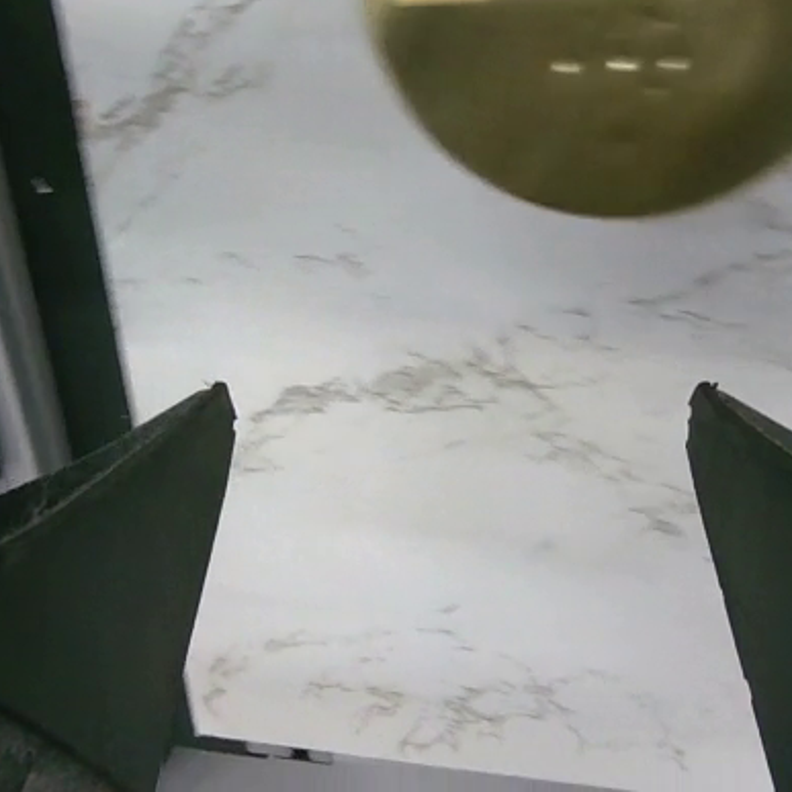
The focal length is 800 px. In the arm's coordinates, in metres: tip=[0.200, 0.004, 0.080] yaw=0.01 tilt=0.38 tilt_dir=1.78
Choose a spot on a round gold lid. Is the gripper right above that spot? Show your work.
Round gold lid: at (625, 3)
Where the gripper would land: (482, 249)
Offset right in the picture ≈ 0.025 m
Offset up in the picture ≈ 0.073 m
Picture right, in the arm's axes = (cos(yaw), sin(yaw)) = (cos(0.01), sin(0.01)) = (1.000, 0.010)
Picture up, in the arm's axes = (-sin(yaw), cos(yaw)) = (-0.010, 1.000)
Move = offset right × picture right + offset up × picture up = 0.025 × (1.000, 0.010) + 0.073 × (-0.010, 1.000) = (0.024, 0.073) m
Target = tip + move = (0.200, 0.004) + (0.024, 0.073) = (0.224, 0.077) m
Distance to move = √(0.024² + 0.073²) = 0.077 m
Lined up (within 0.02 m)? 0.077 ≥ 0.02, so no
